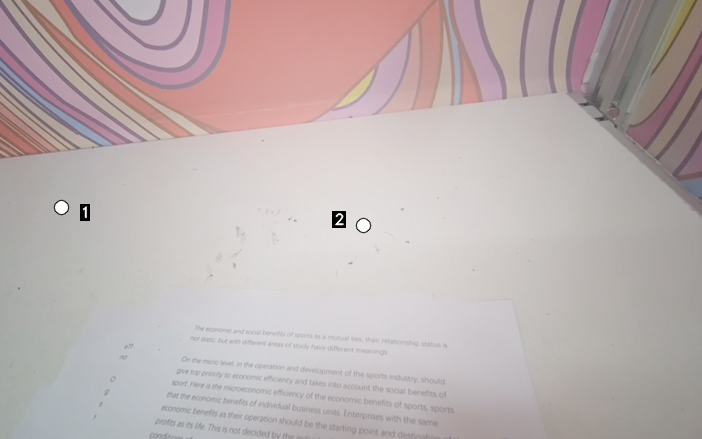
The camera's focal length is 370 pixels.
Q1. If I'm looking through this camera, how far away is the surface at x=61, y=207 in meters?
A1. Roughly 0.311 m from the viewpoint.

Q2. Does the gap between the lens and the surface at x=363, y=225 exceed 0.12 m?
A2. yes

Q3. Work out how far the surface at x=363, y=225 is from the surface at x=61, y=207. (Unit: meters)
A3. Close to 0.269 m.

